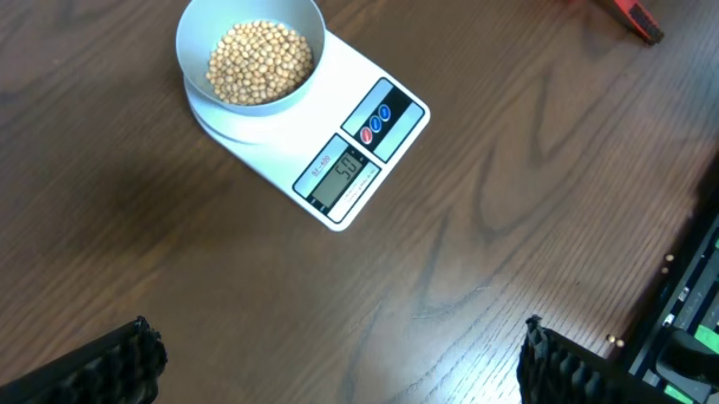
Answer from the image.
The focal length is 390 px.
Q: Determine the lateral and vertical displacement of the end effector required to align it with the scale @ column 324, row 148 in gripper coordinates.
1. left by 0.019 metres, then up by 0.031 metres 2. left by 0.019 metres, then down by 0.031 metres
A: 2.
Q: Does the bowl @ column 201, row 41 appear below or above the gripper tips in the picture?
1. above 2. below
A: 1.
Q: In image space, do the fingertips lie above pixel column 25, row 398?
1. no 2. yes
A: 2.
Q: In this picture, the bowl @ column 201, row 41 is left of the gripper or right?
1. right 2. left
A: 2.
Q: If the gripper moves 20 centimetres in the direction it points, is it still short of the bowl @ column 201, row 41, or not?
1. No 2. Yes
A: 2.
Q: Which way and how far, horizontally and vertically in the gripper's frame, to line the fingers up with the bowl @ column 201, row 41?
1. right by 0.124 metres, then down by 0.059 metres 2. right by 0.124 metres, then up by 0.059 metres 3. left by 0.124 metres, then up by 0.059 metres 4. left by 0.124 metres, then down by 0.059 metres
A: 3.
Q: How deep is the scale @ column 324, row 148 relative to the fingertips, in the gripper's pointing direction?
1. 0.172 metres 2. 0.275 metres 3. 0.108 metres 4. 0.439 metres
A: 2.
